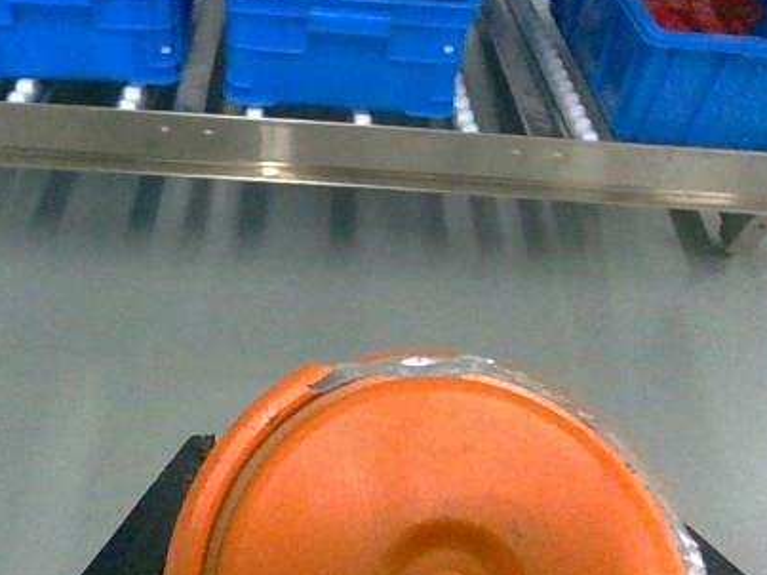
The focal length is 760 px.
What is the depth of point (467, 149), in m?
1.024
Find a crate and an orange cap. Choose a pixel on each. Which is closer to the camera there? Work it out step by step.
Crate: at (364, 40), depth ≈ 98.3 cm
Orange cap: at (419, 549), depth ≈ 6.4 cm
Depths: 6.4 < 98.3
Closer: orange cap
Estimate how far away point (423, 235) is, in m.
1.396
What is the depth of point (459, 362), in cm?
7.0
